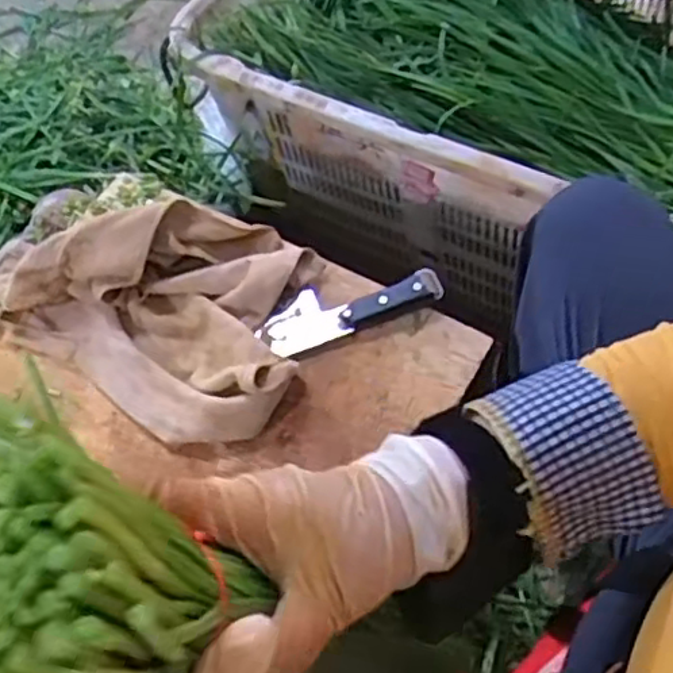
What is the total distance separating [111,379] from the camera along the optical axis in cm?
63.7

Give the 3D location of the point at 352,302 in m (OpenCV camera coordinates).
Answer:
(0.014, -0.029, 0.653)

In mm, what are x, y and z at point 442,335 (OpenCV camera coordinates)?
(89, -1, 646)

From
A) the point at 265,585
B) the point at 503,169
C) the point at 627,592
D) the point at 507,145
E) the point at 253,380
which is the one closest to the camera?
the point at 265,585

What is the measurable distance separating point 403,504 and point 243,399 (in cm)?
29.0

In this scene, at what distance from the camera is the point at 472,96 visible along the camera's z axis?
87.4 cm

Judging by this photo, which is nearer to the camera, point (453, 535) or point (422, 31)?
point (453, 535)

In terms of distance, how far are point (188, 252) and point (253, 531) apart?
397mm

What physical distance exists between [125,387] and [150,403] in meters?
0.027

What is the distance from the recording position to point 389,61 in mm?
911

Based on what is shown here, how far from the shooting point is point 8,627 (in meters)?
0.203

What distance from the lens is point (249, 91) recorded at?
0.836 m

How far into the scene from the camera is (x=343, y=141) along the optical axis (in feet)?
2.763

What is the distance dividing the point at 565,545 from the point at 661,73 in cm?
79.7

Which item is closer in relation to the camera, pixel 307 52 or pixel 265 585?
pixel 265 585

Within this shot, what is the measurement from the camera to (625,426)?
1.154ft

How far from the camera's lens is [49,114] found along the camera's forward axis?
99.5 cm

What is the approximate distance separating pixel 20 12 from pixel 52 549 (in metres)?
1.539

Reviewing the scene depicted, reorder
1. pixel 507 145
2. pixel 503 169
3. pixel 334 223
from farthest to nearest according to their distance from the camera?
pixel 334 223
pixel 507 145
pixel 503 169

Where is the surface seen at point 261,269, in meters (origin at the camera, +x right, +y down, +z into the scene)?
(-0.063, -0.057, 0.663)

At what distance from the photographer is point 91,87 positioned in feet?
3.440

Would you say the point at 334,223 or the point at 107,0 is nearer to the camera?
the point at 334,223
